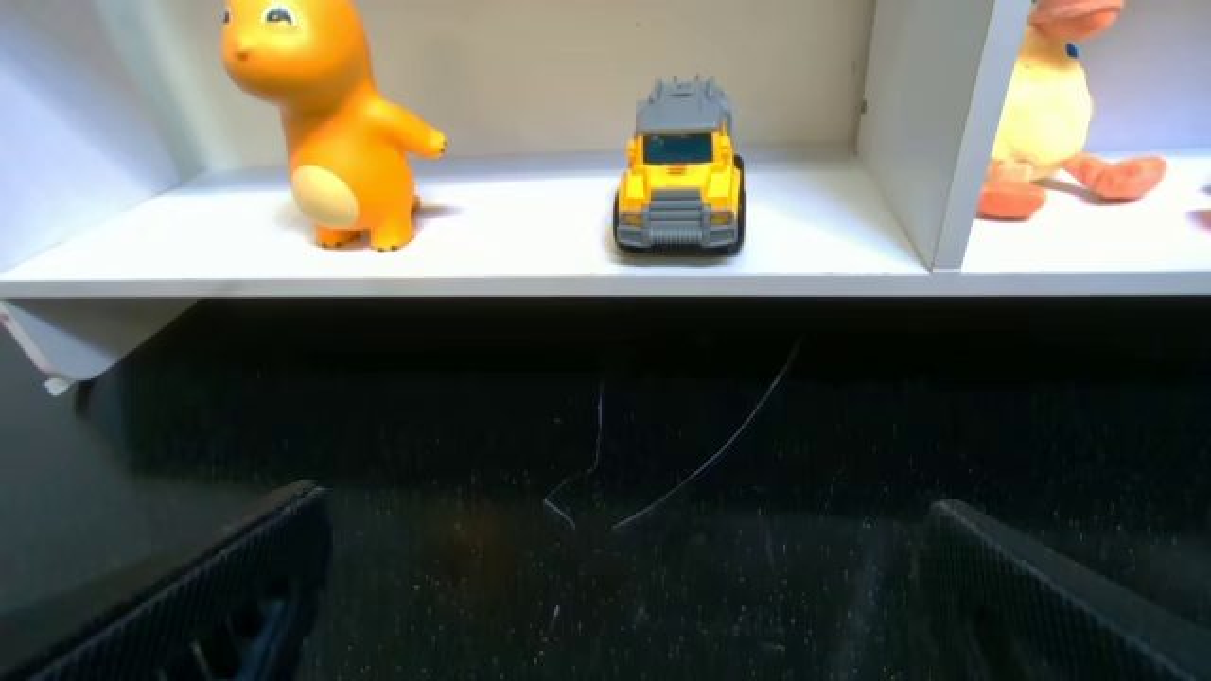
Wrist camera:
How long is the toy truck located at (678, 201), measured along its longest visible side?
83 millimetres.

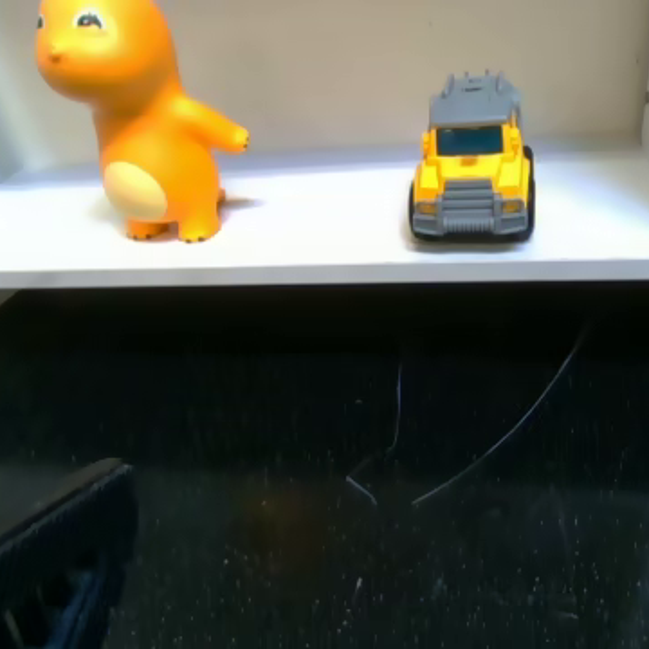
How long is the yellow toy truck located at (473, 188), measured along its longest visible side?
82 millimetres.

